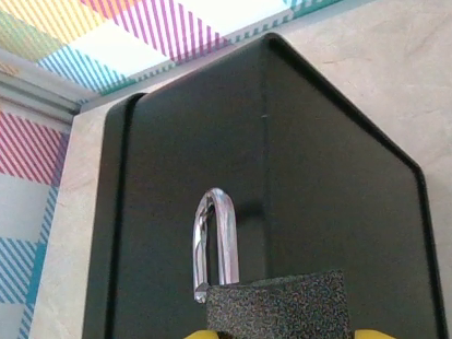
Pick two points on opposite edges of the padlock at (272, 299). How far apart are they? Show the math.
Actual span ≈ 3.0 cm
Edge pixels: (206, 311), (343, 287)
Span in the image = √((343 - 206)² + (311 - 287)²) = 139 px
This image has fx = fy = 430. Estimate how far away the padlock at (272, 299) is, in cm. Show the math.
Distance from the camera = focal length · actual span / span in the image = 430 · 3.0 / 139 = 9.3 cm
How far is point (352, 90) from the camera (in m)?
0.331
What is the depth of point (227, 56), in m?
0.151
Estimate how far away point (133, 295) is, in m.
0.148
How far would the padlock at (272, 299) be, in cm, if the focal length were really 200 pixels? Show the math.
Distance from the camera = focal length · actual span / span in the image = 200 · 3.0 / 139 = 4.3 cm
